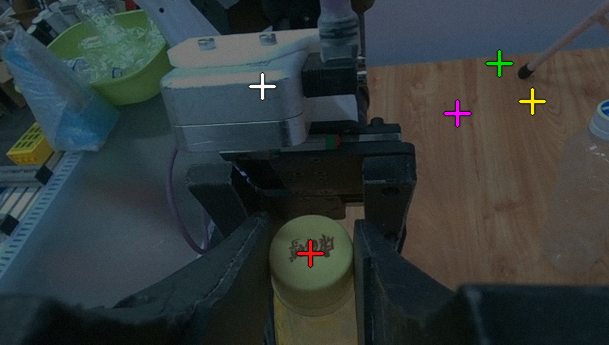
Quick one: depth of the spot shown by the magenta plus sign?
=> 25.2 inches
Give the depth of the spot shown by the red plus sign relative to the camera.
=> 5.4 inches
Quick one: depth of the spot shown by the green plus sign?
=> 27.1 inches
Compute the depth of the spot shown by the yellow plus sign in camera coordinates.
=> 24.2 inches
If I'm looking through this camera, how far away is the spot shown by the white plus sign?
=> 4.5 inches
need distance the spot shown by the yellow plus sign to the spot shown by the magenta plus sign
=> 4.5 inches
